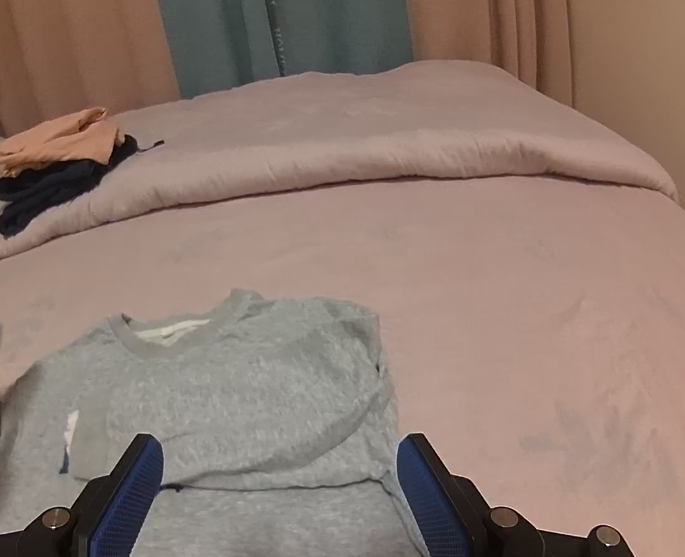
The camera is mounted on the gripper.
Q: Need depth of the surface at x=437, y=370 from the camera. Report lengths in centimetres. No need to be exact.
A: Around 32 centimetres
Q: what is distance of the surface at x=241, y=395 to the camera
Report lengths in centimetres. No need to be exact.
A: Around 30 centimetres
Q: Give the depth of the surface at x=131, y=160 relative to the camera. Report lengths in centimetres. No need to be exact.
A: Around 69 centimetres
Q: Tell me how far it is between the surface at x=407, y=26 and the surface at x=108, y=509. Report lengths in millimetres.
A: Around 1497 millimetres
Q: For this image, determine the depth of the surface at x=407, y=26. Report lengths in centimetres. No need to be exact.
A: Around 118 centimetres
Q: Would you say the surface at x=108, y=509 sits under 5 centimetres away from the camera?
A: No
